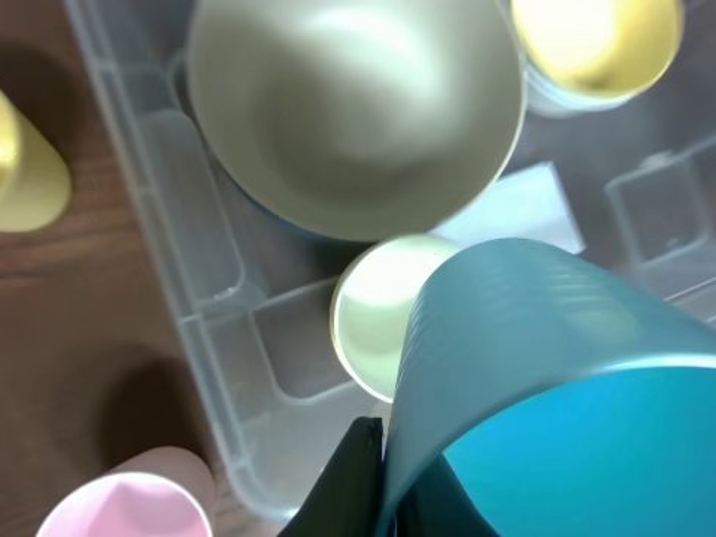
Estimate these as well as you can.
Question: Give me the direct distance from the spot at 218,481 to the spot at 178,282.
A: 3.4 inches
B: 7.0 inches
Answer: B: 7.0 inches

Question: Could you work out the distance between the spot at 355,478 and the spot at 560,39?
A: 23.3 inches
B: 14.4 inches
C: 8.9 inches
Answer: B: 14.4 inches

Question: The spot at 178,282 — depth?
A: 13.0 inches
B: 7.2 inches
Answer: B: 7.2 inches

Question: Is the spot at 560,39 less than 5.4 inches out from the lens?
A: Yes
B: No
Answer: B: No

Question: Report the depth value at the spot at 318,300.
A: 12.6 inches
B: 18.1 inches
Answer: A: 12.6 inches

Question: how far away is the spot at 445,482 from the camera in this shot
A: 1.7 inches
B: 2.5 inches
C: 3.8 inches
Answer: B: 2.5 inches

